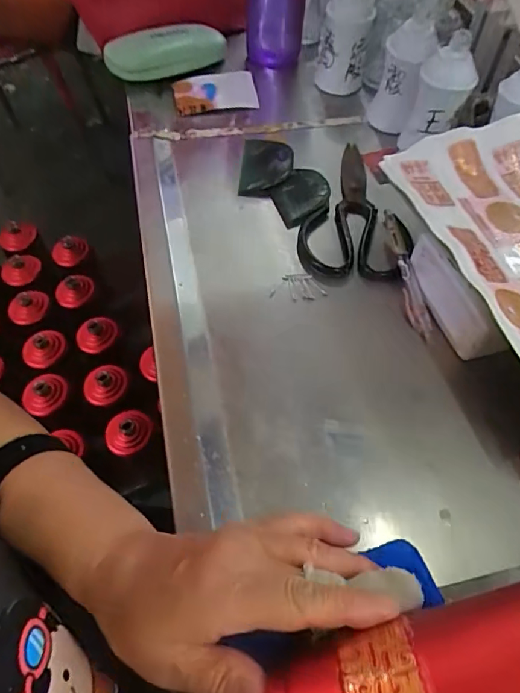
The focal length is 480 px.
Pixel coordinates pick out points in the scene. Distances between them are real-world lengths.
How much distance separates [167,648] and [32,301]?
0.82 m

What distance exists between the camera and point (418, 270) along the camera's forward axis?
1.369ft

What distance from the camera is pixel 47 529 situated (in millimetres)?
274

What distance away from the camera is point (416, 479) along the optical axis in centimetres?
33.5

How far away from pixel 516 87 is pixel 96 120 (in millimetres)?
1397

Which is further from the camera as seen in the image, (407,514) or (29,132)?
(29,132)

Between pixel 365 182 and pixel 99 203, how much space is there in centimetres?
108.5

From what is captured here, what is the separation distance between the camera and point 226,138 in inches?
20.68

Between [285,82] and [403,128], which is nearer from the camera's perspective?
[403,128]

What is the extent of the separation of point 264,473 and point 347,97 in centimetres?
47.7

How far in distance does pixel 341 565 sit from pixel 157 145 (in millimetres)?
457

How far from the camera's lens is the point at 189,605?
0.699 feet

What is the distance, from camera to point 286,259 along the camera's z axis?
17.39 inches

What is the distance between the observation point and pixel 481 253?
1.238 ft

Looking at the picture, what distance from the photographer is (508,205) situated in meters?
0.42

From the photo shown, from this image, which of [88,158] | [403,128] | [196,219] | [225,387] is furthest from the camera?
[88,158]

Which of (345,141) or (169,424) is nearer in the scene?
(169,424)

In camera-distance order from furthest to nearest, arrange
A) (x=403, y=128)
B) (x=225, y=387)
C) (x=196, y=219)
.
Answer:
1. (x=403, y=128)
2. (x=196, y=219)
3. (x=225, y=387)

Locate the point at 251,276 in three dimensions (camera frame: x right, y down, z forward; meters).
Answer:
(-0.007, -0.064, 0.434)

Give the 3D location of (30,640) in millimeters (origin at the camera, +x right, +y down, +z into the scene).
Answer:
(-111, 142, 231)

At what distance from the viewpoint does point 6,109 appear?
1528 mm

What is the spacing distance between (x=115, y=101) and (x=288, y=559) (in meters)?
1.56

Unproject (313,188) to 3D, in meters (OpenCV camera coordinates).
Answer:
(0.054, -0.159, 0.480)
